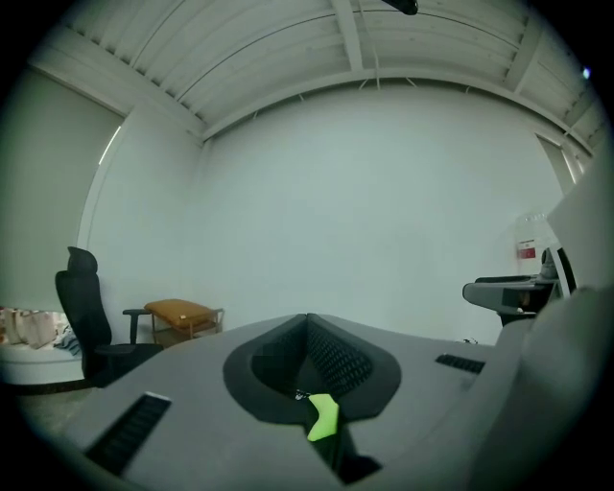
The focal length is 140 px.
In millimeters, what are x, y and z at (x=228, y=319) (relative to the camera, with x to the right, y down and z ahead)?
(-619, 632, 1019)

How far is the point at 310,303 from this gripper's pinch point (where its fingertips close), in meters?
0.79

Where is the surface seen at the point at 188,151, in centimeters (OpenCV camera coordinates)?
(-142.2, -111.2, 131.5)

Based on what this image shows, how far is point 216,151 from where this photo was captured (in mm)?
1447

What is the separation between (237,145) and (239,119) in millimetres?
376

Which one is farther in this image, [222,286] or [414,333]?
[222,286]

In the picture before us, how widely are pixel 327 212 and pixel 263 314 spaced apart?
2.653 feet

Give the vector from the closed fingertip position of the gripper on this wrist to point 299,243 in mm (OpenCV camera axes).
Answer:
(-43, -47, 807)

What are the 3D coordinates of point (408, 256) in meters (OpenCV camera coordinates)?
(0.560, 0.079, 0.695)

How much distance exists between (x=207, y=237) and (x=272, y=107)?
156.8cm

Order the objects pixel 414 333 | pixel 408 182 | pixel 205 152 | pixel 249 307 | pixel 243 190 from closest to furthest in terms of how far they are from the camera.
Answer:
pixel 414 333, pixel 408 182, pixel 249 307, pixel 243 190, pixel 205 152

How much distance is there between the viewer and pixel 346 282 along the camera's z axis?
2.587ft

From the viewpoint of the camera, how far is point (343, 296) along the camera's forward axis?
781mm

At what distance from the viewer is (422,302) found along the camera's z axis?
62.9 centimetres

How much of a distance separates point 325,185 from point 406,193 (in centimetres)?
50.4

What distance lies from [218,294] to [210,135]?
6.296 feet

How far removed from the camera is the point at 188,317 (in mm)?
731

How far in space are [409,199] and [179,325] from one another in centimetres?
164.6

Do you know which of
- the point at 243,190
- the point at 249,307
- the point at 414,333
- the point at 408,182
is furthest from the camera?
the point at 243,190

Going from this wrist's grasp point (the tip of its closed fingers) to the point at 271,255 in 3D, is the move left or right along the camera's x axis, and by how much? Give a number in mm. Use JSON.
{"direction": "left", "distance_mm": 234}

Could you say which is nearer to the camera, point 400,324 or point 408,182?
point 400,324

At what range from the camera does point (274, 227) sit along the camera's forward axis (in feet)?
3.26

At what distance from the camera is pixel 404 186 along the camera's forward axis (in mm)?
748

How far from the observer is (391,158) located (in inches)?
31.19

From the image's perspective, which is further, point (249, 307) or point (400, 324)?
point (249, 307)

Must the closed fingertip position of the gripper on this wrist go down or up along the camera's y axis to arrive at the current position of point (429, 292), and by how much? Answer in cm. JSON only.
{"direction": "down", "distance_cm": 22.3}

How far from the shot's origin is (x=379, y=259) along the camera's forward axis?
0.75 meters
